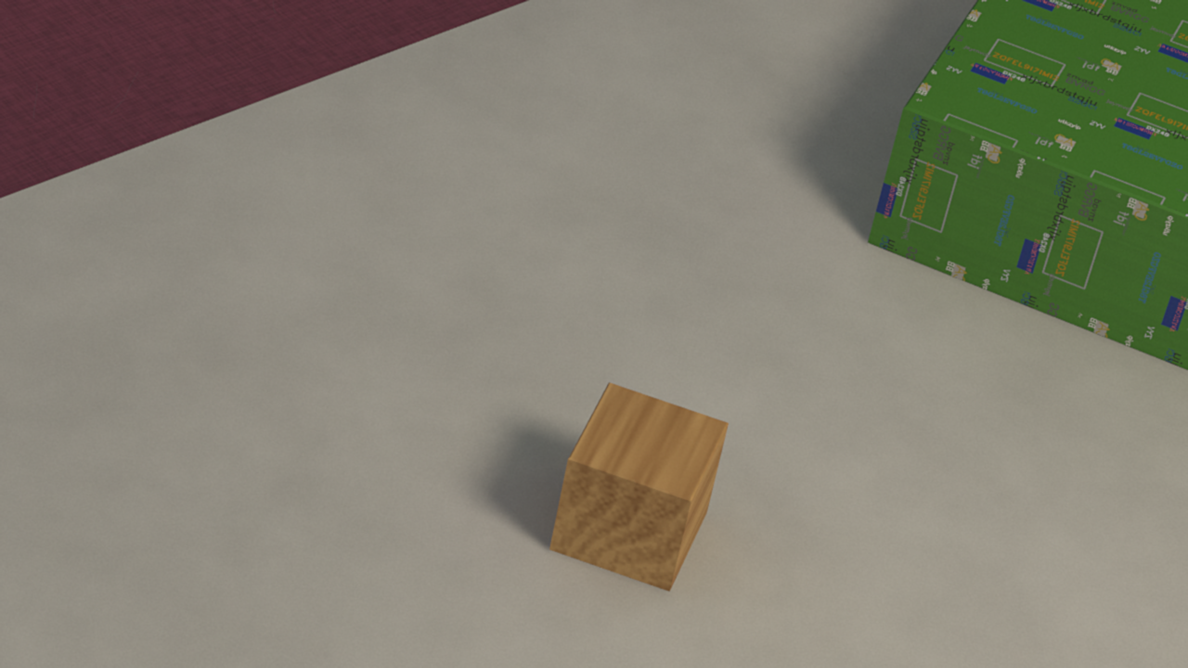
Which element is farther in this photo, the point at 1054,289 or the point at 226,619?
the point at 1054,289

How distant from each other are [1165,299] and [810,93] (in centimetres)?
16.9

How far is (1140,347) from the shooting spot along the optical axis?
3.806ft

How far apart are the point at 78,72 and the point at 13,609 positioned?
1326mm

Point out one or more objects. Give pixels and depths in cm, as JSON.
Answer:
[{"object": "cube", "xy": [638, 486], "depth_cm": 101.7}]

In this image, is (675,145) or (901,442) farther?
(675,145)

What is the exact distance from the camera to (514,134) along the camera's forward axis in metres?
1.200

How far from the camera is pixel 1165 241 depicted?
44.58 inches

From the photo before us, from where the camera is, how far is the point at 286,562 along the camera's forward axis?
1.022 meters

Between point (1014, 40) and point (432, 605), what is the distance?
1.027 feet

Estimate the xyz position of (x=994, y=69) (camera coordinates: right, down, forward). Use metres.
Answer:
(0.136, -0.090, 1.170)

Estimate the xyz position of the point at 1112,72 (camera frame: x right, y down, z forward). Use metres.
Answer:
(0.178, -0.090, 1.180)

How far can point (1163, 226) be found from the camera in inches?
44.46

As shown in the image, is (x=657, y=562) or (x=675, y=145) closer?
(x=657, y=562)

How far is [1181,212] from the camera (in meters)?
1.124

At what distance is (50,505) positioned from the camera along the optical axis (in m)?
1.025

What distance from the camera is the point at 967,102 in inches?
45.39

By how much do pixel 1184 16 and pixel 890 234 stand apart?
137 mm
